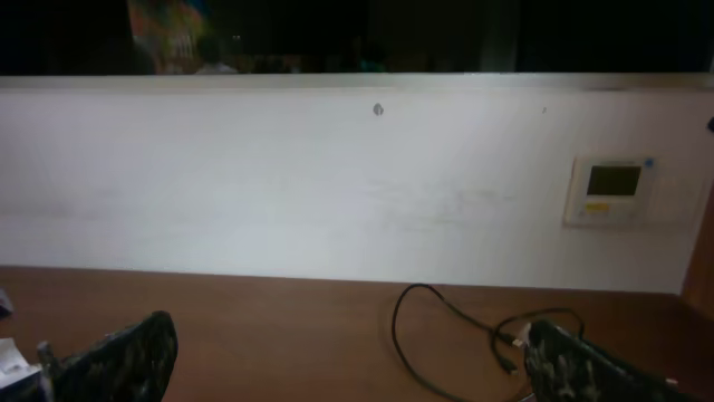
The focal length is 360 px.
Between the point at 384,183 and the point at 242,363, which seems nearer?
the point at 242,363

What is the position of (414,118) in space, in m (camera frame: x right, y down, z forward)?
(0.104, -0.139, 0.623)

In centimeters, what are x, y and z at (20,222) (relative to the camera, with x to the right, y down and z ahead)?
(-69.5, 4.7, 74.8)

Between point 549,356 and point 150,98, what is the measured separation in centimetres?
73.1

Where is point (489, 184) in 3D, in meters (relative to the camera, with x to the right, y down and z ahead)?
(0.242, -0.027, 0.647)

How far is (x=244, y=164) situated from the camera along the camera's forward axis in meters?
0.671

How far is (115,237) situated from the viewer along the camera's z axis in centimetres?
74.2

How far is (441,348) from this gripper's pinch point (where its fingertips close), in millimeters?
501

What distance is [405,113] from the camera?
2.039 feet

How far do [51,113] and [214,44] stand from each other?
33.3 centimetres

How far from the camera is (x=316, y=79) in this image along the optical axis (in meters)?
0.625

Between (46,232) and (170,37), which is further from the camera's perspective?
(46,232)

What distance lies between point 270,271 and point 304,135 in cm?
28.9

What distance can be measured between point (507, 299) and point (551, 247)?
0.427 feet

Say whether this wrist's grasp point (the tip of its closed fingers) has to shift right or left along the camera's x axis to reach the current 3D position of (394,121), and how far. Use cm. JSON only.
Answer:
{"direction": "right", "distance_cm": 7.0}

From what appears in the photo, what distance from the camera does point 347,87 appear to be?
618 millimetres

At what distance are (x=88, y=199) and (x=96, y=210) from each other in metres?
0.026

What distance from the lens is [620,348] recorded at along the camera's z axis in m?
0.540

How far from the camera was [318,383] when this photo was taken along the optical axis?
1.565ft

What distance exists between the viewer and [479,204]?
660 millimetres

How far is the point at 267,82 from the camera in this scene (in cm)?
62.9

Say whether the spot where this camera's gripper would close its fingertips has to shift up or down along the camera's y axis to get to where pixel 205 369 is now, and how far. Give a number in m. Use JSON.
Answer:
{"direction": "down", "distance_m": 0.200}

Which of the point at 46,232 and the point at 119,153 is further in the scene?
the point at 46,232

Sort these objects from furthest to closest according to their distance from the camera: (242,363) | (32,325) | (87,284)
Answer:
1. (87,284)
2. (32,325)
3. (242,363)

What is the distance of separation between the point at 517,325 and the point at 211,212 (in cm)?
58.8

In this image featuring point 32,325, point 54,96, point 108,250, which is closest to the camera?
point 32,325

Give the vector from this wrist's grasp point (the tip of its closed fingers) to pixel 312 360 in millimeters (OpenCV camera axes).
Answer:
(-58, 195, 424)
